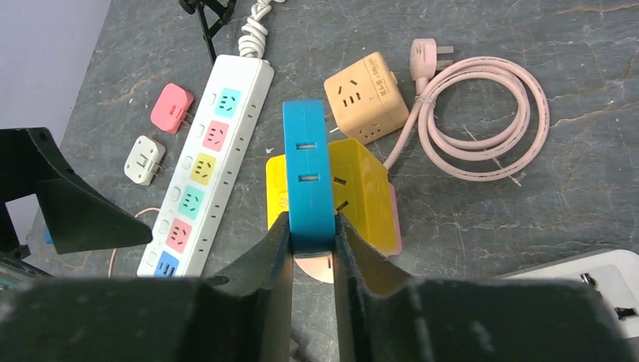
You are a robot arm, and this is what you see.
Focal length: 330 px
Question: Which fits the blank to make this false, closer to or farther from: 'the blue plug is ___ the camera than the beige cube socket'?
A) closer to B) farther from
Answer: B

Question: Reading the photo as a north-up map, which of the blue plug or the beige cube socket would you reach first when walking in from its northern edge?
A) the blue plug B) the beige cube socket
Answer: B

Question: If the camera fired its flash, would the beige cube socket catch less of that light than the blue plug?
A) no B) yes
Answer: B

